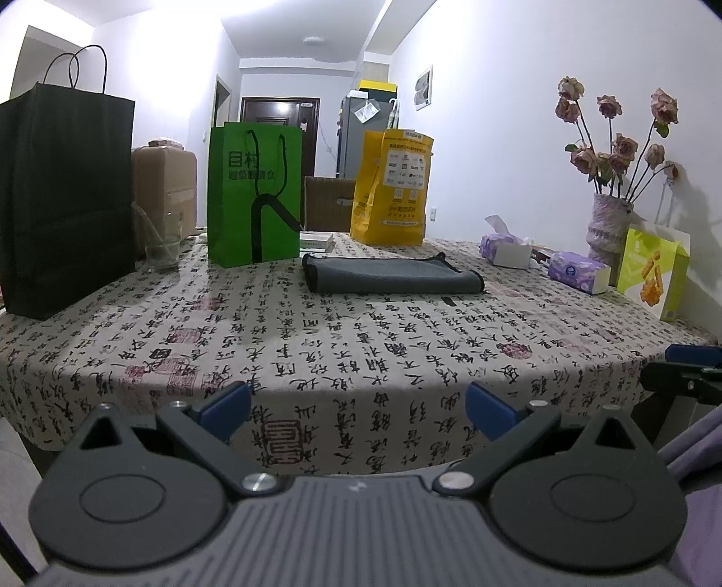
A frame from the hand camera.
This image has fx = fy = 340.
Tell me the distance between the camera and the flower vase at (609, 225). Report lengths in centimeters. Return JSON. -> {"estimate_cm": 67.7}
Camera distance of the green bag at (255, 193) in centimeters? Return JSON. -> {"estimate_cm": 57.2}
Could you check which is nearer to the camera, the yellow bag at (391, 189) or the surface at (583, 282)? Return JSON. -> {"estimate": "surface at (583, 282)"}
Camera-wise, the calligraphy-print cloth at (361, 342) or the dark grey towel at (388, 274), which is closer? Return JSON. -> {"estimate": "calligraphy-print cloth"}
How far does the flower vase at (609, 225) sit from the surface at (536, 120) in centimeters? Return JSON. -> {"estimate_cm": 69.3}
what's the gap in depth from the surface at (536, 120) to the surface at (139, 74)
Report lengths in centimeters. Return JSON. -> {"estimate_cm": 95.2}
Tell me how much more distant the surface at (363, 159) is than the surface at (310, 321). Report lengths in centimeters. Return JSON. -> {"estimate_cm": 43.7}
